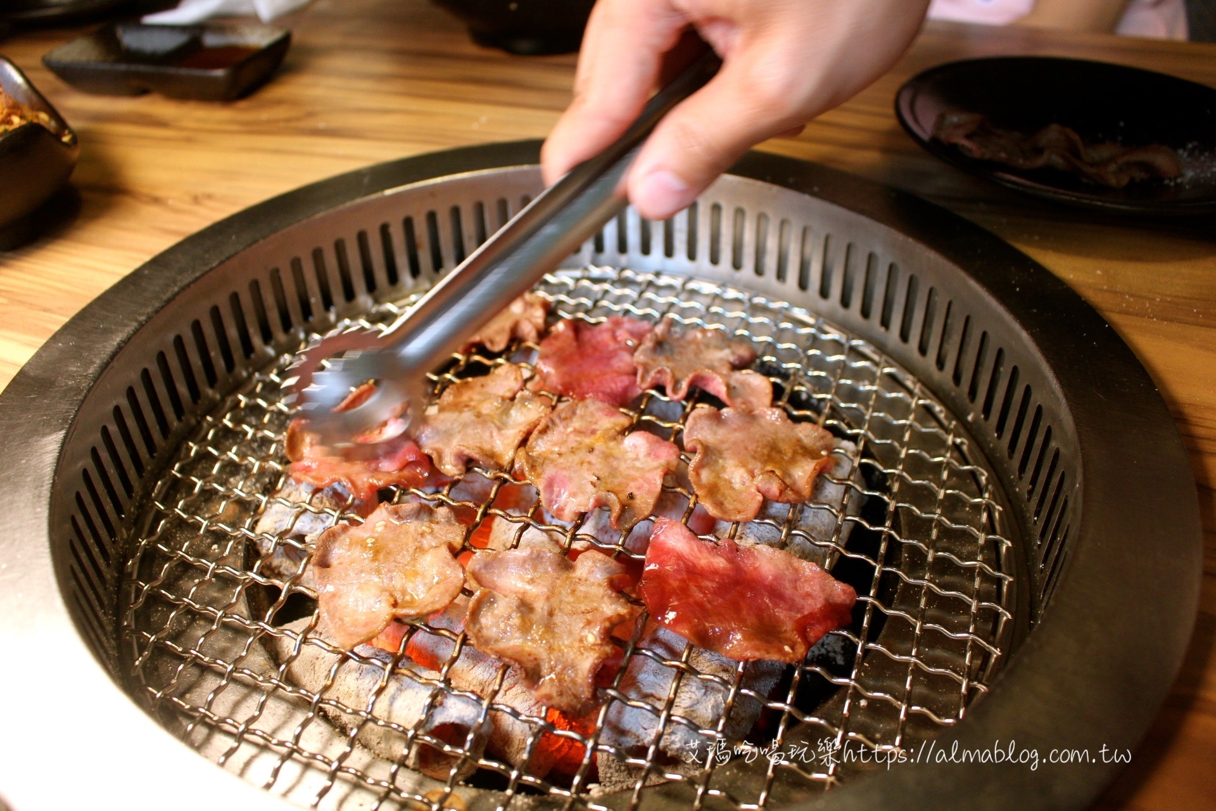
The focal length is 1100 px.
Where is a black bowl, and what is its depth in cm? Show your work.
Pixel: (171, 59)
Endpoints: (43, 62), (286, 52)
Size in the image = √((286 - 43)² + (62 - 52)²) = 243 px
Real size ≈ 11.9 cm
Depth = focal length × real size / size in the image = 1100 × 11.9 / 243 = 53.9 cm
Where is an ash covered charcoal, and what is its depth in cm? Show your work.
Pixel: (388, 703)
Endpoints: (273, 640), (481, 754)
Size in the image = √((481 - 273)² + (754 - 640)²) = 237 px
Real size ≈ 6.9 cm
Depth = focal length × real size / size in the image = 1100 × 6.9 / 237 = 32.0 cm
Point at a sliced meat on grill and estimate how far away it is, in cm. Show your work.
Pixel: (741, 596)
Endpoints: (643, 569), (848, 623)
Size in the image = √((848 - 643)² + (623 - 569)²) = 212 px
Real size ≈ 6.1 cm
Depth = focal length × real size / size in the image = 1100 × 6.1 / 212 = 31.7 cm
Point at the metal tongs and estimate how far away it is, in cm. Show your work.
Pixel: (470, 289)
Endpoints: (309, 428), (717, 67)
Size in the image = √((717 - 309)² + (428 - 67)²) = 545 px
Real size ≈ 16.0 cm
Depth = focal length × real size / size in the image = 1100 × 16.0 / 545 = 32.3 cm
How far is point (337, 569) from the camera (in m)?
0.332
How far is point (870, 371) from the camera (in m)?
0.412
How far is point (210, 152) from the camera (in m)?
0.494
